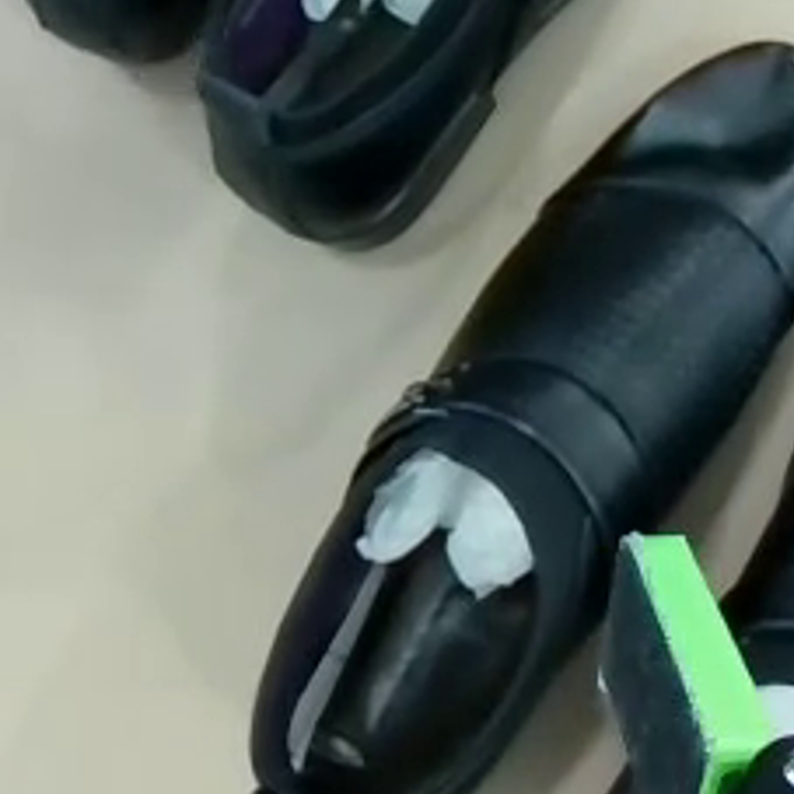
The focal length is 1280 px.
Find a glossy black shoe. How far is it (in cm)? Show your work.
Pixel: (613, 348)
Endpoints: (439, 369), (656, 517)
Size in the image = √((656 - 439)² + (517 - 369)²) = 263 px
Real size ≈ 7.0 cm
Depth = focal length · real size / size in the image = 1280 · 7.0 / 263 = 34.1 cm
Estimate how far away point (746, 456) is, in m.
0.37
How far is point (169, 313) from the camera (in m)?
0.45
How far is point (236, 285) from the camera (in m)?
0.45
